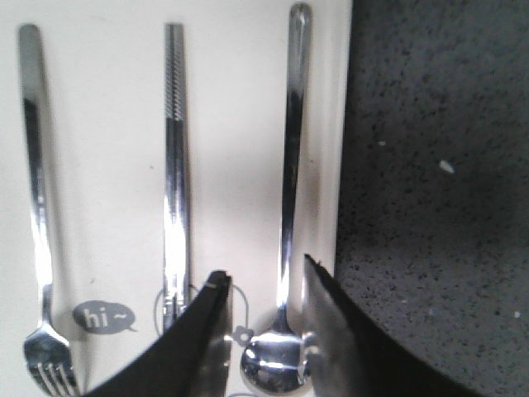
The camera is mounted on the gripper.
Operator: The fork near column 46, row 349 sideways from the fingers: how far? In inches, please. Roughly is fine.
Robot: left by 4
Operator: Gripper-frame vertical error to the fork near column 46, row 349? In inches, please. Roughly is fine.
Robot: down by 3
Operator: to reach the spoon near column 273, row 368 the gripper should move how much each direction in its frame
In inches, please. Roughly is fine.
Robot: right by 0, down by 3 and forward by 2
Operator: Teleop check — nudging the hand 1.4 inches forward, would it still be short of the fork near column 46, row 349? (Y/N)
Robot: Y.
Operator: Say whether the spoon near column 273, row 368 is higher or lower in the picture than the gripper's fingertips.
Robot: Lower.
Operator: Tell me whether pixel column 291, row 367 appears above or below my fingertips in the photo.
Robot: Below.
